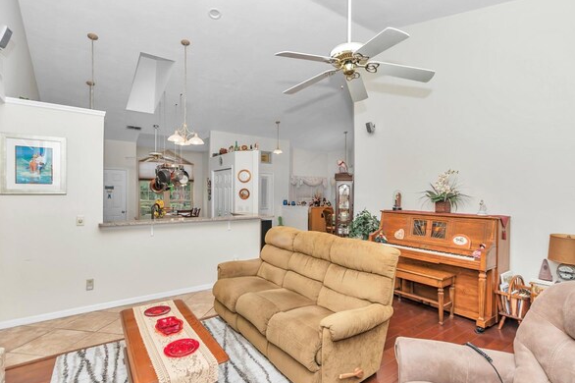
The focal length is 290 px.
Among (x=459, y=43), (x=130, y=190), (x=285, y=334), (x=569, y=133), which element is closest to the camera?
(x=285, y=334)

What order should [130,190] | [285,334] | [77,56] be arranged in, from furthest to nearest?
[130,190] > [77,56] > [285,334]

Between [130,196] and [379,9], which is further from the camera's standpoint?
[130,196]

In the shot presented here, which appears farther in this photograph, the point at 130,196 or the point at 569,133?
the point at 130,196

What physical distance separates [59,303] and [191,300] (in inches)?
56.7

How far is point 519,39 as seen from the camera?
10.4ft

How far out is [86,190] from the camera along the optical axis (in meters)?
3.55

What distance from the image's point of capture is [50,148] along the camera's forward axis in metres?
3.33

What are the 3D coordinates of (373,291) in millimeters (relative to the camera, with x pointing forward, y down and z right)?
(2200, 757, 654)

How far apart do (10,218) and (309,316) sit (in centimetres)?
331

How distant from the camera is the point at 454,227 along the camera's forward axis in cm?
337

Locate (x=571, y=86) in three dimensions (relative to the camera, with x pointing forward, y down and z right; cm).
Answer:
(285, -105, 287)

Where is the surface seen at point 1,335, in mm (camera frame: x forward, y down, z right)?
(3011, 1437, -2855)

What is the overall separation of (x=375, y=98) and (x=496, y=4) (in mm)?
1814

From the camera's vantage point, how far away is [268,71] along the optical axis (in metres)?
5.39

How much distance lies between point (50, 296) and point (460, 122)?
5.33 meters

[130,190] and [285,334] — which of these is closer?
[285,334]

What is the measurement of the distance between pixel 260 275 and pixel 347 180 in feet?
12.8

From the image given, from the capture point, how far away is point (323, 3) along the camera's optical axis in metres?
3.76

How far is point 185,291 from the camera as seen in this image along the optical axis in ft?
13.9

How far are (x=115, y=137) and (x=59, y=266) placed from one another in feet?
16.3

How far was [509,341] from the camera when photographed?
277 cm

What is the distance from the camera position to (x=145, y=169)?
876 cm
